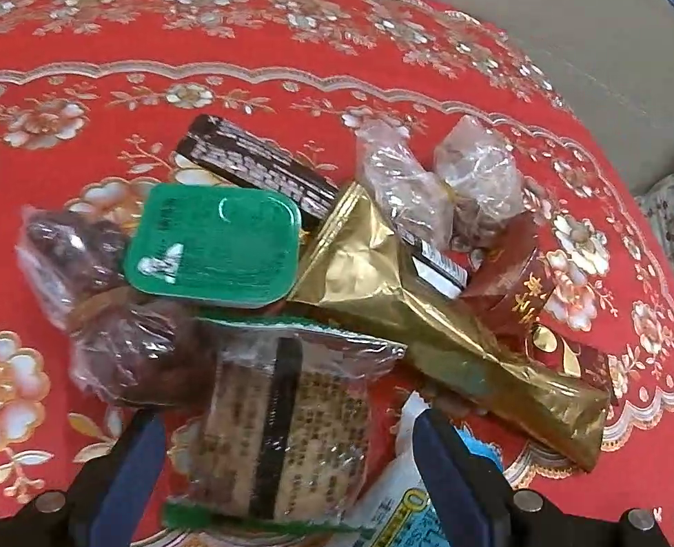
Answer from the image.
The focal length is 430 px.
The point at (391, 341) sits 5.7 inches from the camera.
distance from the point at (486, 162) to the point at (383, 90) is roughly 4.8 inches
Of the point at (545, 436) and the point at (335, 390), nearest the camera position is the point at (335, 390).
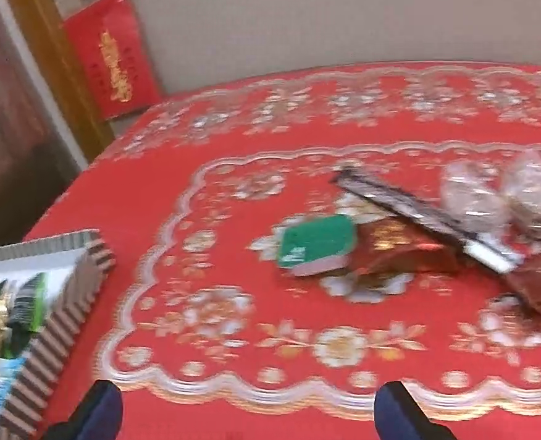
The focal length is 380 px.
The point at (157, 254) sits 12.4 inches from the camera.
distance from the point at (60, 94) to the point at (75, 34) is roughly 5.5 inches
Of the point at (297, 391) and the point at (113, 368), nearest the camera position is the point at (297, 391).
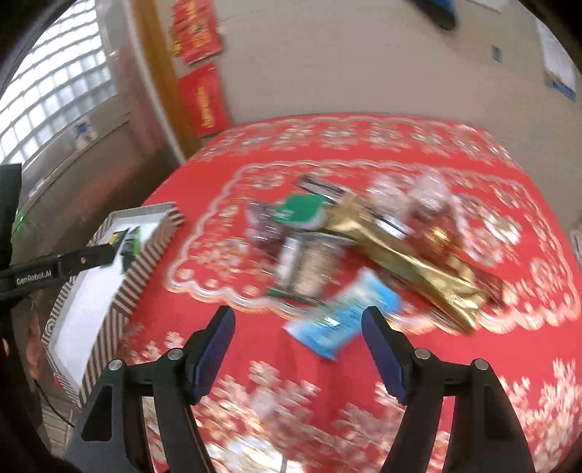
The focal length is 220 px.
The point at (168, 365) sits 2.6 inches from the camera.
distance from the point at (367, 111) to the point at (143, 254) is roughly 25.1 inches
Of the point at (143, 254) and the point at (200, 147), nearest the camera position is the point at (143, 254).
